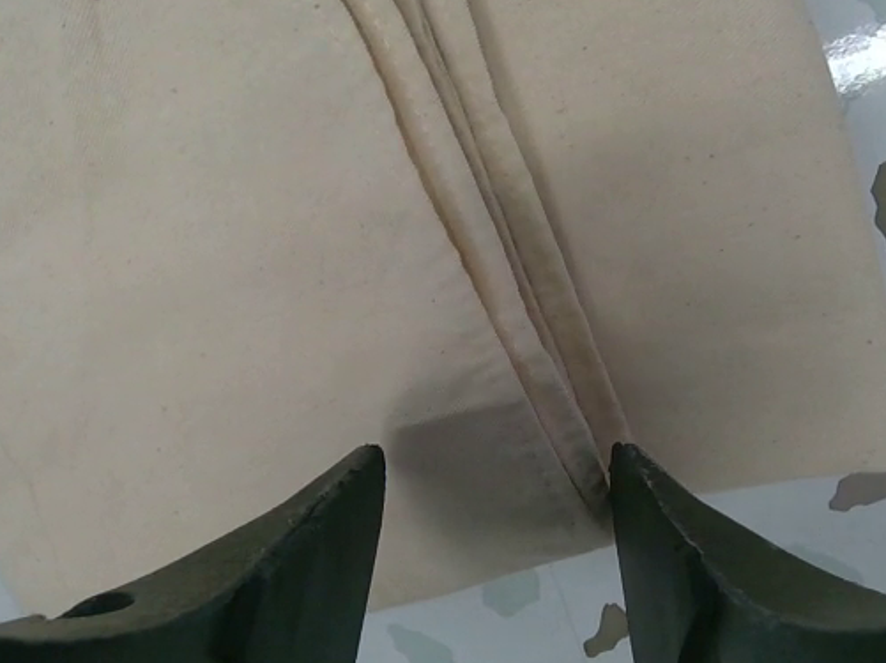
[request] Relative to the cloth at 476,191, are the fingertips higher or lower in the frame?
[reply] Lower.
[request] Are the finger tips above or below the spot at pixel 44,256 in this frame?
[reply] Below.
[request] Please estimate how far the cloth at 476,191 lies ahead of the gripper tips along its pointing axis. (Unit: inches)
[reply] Approx. 1.2 in.
